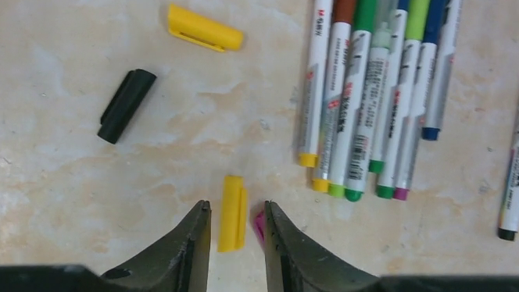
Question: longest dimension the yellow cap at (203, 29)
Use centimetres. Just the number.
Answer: 4.1

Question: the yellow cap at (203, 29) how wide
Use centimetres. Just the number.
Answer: 1.5

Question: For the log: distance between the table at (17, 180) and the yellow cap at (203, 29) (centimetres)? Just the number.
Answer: 12.4

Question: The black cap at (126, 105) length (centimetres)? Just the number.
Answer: 4.0

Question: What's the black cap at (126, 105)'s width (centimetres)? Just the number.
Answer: 1.3

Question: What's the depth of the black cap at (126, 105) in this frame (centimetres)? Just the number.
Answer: 17.1

